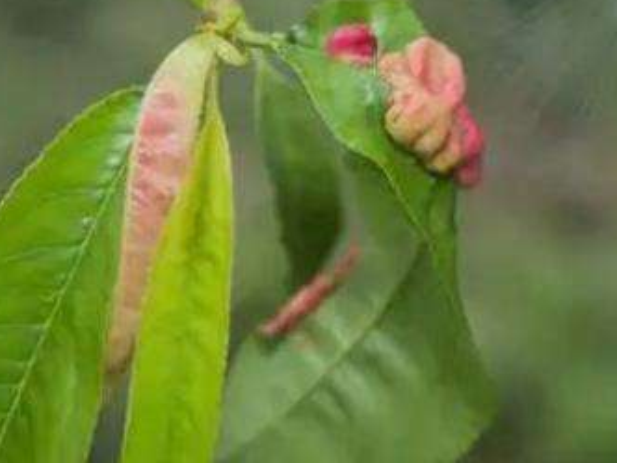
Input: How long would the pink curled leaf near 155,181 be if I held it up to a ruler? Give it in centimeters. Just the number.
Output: 5.6
